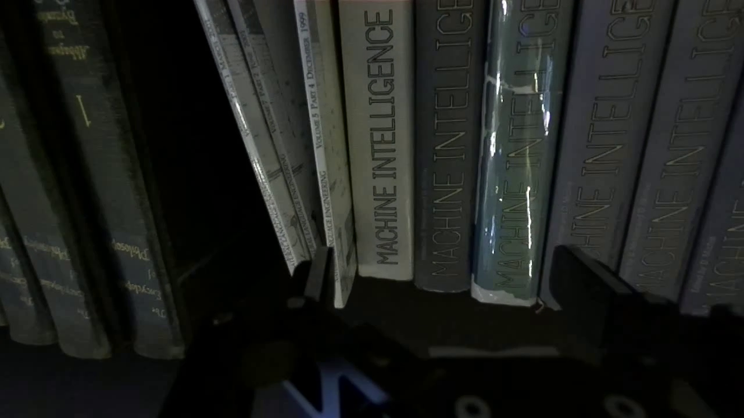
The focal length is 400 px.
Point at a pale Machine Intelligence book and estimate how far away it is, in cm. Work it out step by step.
Location: (380, 145)
Endpoints: (348, 141), (413, 139)
Apparent size = √((413 − 348)² + (141 − 139)²) = 65 px
Physical size ≈ 4.0 cm
Distance from the camera = focal length × physical size / apparent size = 400 × 4.0 / 65 = 24.6 cm
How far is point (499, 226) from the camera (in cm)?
25.3
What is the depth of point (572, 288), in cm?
14.5
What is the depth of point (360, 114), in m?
0.242
